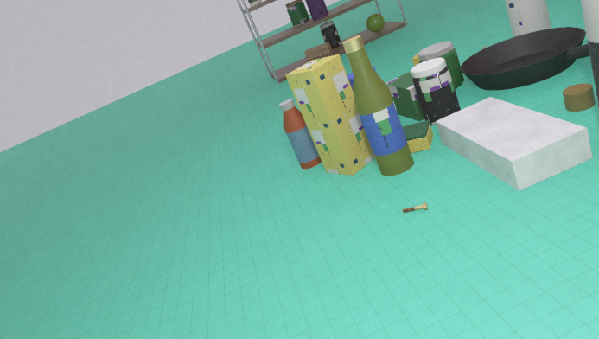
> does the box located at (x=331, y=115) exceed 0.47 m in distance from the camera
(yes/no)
yes
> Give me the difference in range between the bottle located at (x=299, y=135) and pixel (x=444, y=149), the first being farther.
0.145 m
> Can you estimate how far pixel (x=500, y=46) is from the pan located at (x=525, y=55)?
0.059 m
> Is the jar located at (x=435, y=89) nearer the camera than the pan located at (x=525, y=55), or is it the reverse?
the jar
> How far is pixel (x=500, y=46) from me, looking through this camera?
1.066 m
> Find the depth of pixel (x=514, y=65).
1.016 m
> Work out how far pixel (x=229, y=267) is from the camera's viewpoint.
0.723 m
